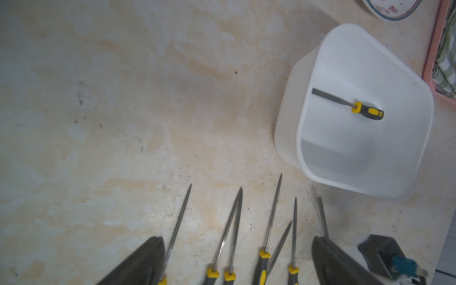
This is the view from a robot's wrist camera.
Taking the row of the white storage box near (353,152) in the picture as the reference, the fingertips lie below it.
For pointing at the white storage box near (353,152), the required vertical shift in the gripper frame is down.
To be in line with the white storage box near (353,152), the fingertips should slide 8.4 in to the right.
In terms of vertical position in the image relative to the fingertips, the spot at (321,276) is further down.
